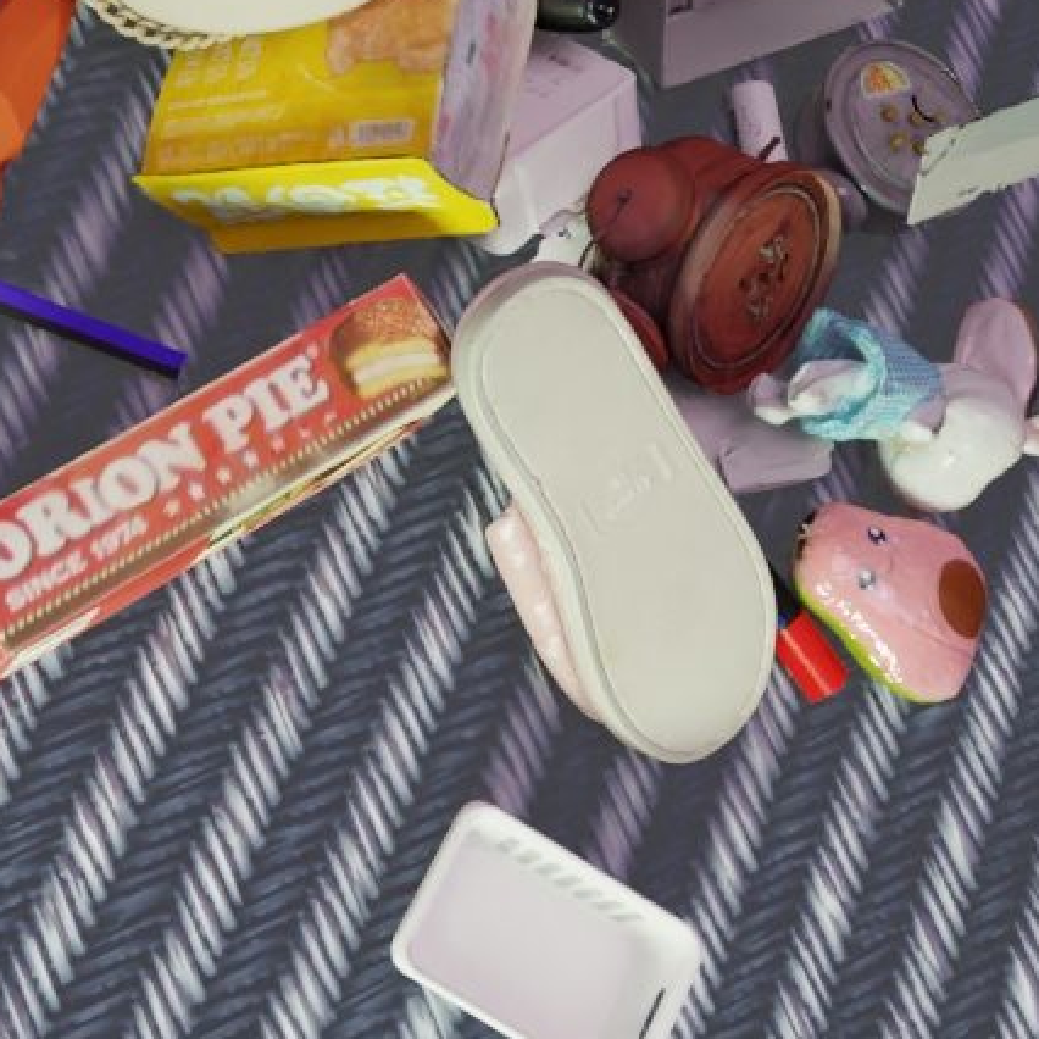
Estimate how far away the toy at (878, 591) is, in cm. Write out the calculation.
Endpoints: (909, 517), (910, 703)
Actual span: about 9.2 cm
Span in the image = sqrt((910 - 909)^2 + (703 - 517)^2) = 186 px
Focal length: about 2240 px
Depth = focal length * actual span / span in the image = 2240 * 9.2 / 186 = 110.8 cm
